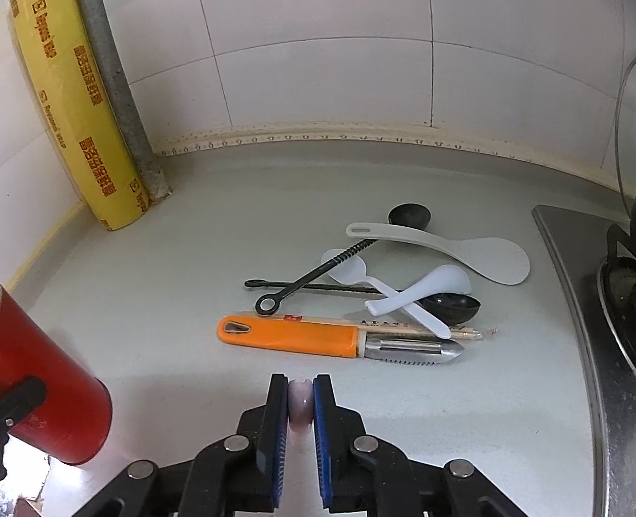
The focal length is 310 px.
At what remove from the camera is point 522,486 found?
0.13m

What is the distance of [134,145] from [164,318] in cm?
27.2

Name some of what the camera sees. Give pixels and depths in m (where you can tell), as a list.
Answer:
- orange-handled peeler (291, 337): 0.221 m
- yellow cling-wrap roll (78, 111): 0.271 m
- pink-handled utensil (299, 413): 0.103 m
- grey pipe (113, 70): 0.291 m
- white rice paddle (468, 248): 0.288 m
- gas stove (621, 375)

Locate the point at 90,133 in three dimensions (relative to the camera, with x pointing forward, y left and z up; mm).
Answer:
(298, 284, 173)

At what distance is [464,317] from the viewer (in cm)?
21.6

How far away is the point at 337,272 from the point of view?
26.8 cm

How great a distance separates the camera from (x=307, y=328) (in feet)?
0.74

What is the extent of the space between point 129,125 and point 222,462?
443mm

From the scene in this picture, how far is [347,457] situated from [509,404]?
177 mm

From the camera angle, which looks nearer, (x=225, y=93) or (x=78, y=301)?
(x=78, y=301)

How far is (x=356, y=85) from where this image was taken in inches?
14.58

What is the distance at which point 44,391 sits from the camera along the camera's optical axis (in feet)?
0.40

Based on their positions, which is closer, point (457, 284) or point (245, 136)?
point (457, 284)

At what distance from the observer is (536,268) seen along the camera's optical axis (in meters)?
0.27

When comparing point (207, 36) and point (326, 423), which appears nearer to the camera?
point (326, 423)

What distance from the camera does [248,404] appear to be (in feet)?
0.64

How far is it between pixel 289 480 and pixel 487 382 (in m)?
0.15

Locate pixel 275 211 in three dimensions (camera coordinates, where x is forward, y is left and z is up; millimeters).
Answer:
(367, 50, 57)
